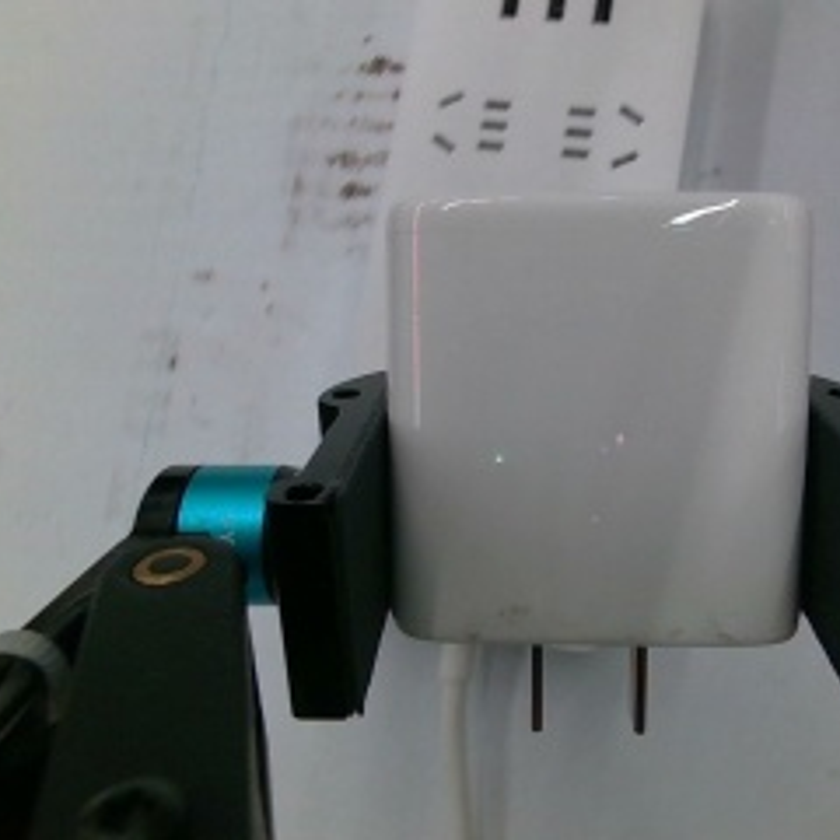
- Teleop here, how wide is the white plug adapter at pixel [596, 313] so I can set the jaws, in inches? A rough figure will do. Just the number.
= 2
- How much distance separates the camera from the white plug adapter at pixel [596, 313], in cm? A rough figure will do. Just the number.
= 9
